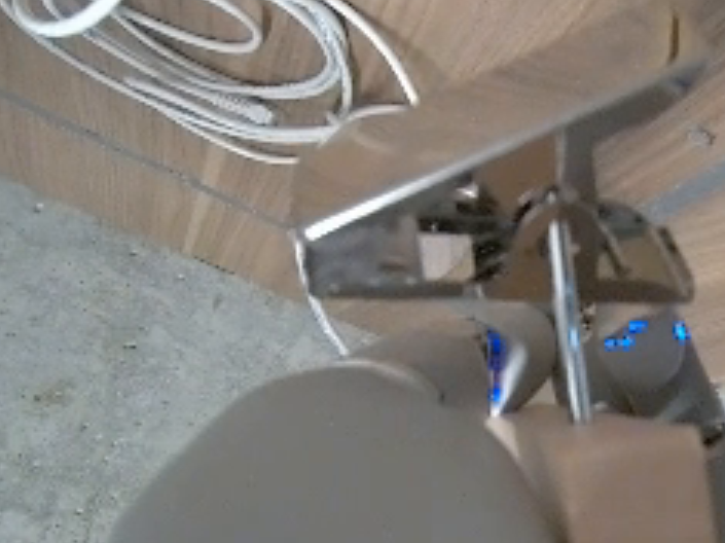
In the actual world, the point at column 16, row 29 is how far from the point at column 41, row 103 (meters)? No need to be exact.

about 0.10 metres

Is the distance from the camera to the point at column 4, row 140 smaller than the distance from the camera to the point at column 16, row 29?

no

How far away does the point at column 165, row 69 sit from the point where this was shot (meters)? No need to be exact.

about 0.51 metres

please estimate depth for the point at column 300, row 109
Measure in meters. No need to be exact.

about 0.51 metres

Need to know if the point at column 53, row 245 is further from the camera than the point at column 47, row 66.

yes

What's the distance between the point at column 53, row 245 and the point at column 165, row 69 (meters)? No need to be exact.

about 0.43 metres

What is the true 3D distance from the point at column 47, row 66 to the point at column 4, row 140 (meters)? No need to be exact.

about 0.20 metres

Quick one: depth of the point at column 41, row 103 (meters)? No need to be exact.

about 0.68 metres

